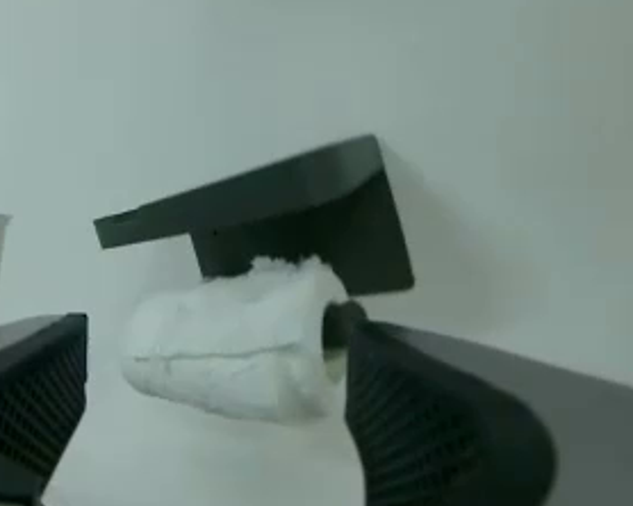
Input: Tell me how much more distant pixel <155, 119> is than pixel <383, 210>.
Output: 4.3 centimeters farther.
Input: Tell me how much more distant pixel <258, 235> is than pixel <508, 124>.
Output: 7.4 centimeters farther.
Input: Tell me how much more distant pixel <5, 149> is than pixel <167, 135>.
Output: 12.5 centimeters farther.
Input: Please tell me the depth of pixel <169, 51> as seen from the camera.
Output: It's about 23.5 centimeters away.
